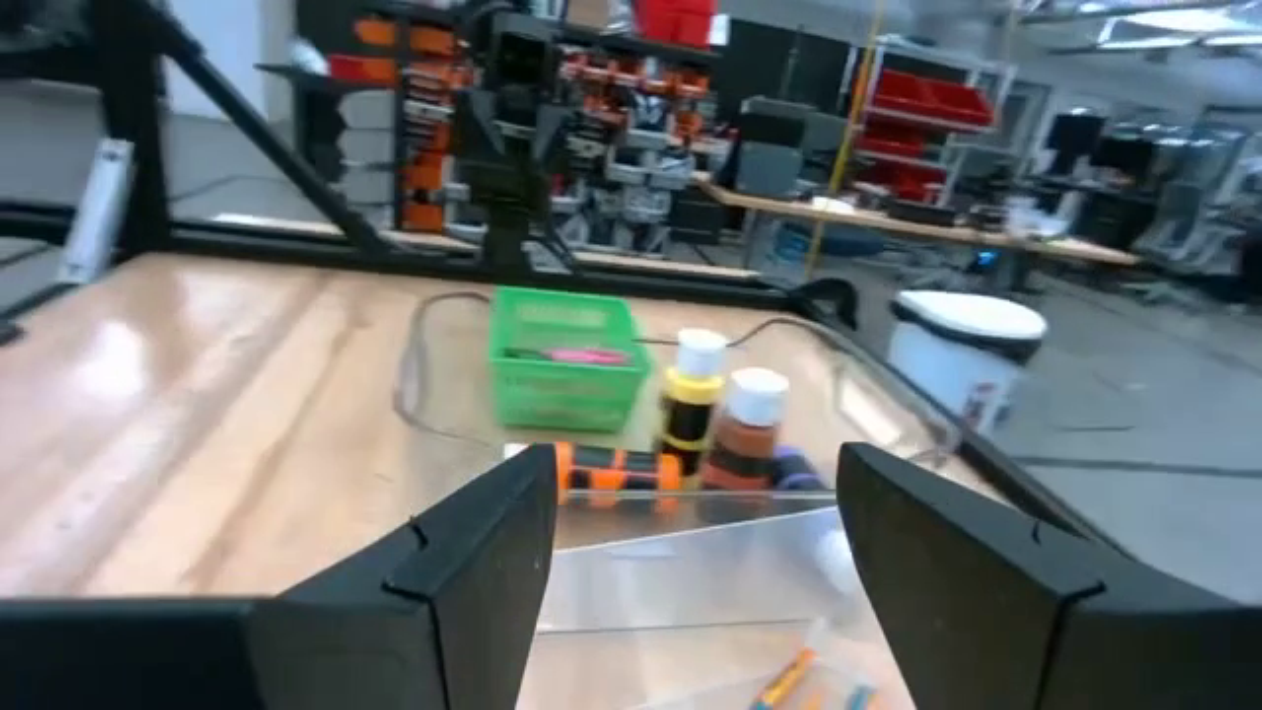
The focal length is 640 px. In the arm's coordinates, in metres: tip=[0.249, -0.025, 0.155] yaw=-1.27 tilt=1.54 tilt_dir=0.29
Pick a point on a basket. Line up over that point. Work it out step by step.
Basket: at (555, 395)
Where the gripper would land: below the image
Error right in the image ≈ -0.041 m
Error up in the image ≈ 0.299 m
Image right, in the arm's axes = (cos(yaw), sin(yaw)) = (cos(-1.27), sin(-1.27)) = (0.296, -0.955)
Image up, in the arm's axes = (-sin(yaw), cos(yaw)) = (0.955, 0.296)
Move = error right · image right + error up · image up = -0.041 · (0.296, -0.955) + 0.299 · (0.955, 0.296) = (0.273, 0.128) m
Goal = tip + move = (0.249, -0.025) + (0.273, 0.128) = (0.522, 0.103) m
Length of the move = √(0.273² + 0.128²) = 0.302 m
Lined up already (within 0.02 m)? 0.302 ≥ 0.02, so no
